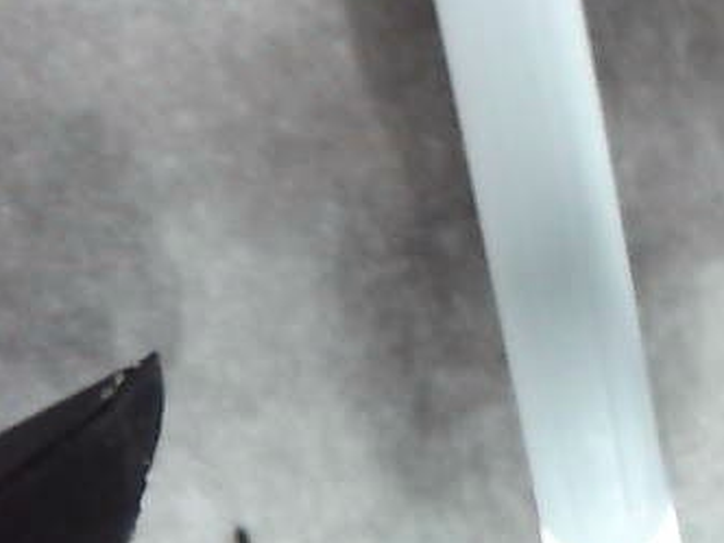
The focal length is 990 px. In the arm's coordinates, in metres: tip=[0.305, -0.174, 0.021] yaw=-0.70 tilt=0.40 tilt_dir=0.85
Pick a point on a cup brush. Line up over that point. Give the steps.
Cup brush: pixel (528, 188)
Spot straight below the gripper: (500, 387)
Gap right in the image ≈ 0.004 m
Gap up in the image ≈ 0.027 m
Image right, in the arm's axes = (cos(yaw), sin(yaw)) = (cos(-0.70), sin(-0.70)) = (0.765, -0.644)
Image up, in the arm's axes = (-sin(yaw), cos(yaw)) = (0.644, 0.765)
Move = gap right * image right + gap up * image up = 0.004 * (0.765, -0.644) + 0.027 * (0.644, 0.765) = (0.020, 0.018) m
New position = tip + move = (0.305, -0.174) + (0.020, 0.018) = (0.325, -0.156) m
Length of the move = sqrt(0.020^2 + 0.018^2) = 0.027 m
Lined up before the move (within 0.02 m)? 0.027 >= 0.02, so no
